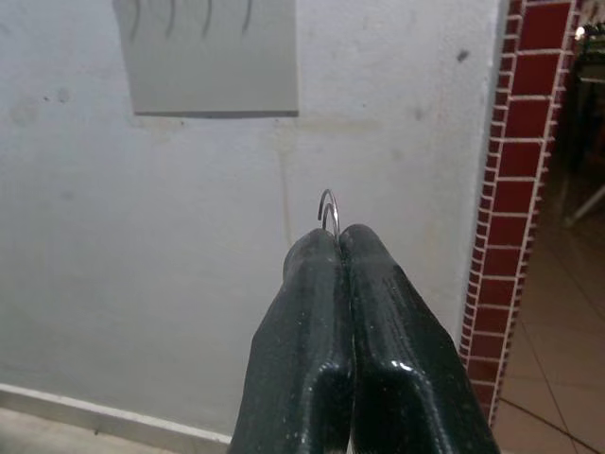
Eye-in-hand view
sensor-to-point at (542,165) distance ... 51 centimeters.
the point at (420,27) depth ... 51 centimeters.
Euclidean distance the point at (465,333) to the point at (542,165) ... 29 centimeters.
the point at (465,333) z-depth ... 63 centimeters.
3D dist the point at (177,156) to the point at (175,60) ... 16 centimeters.
estimated depth of the point at (175,60) ... 61 centimeters.
sensor-to-point at (324,90) distance ... 57 centimeters.
the point at (152,96) depth estimate ... 64 centimeters.
